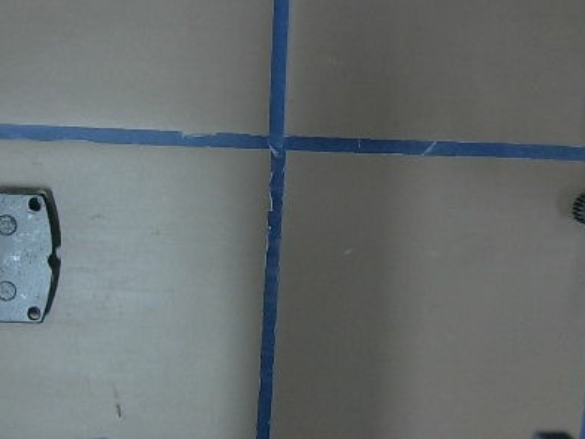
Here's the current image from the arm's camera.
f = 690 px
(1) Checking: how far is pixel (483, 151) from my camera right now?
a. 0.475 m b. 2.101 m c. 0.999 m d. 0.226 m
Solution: a
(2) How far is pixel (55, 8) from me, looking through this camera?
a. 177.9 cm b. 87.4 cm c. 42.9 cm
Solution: c
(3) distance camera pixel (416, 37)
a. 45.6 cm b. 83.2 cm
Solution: a
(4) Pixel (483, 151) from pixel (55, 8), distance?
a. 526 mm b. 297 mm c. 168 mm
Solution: b
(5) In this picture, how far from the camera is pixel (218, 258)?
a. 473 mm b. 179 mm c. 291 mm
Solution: a
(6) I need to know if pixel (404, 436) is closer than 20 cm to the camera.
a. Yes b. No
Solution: b
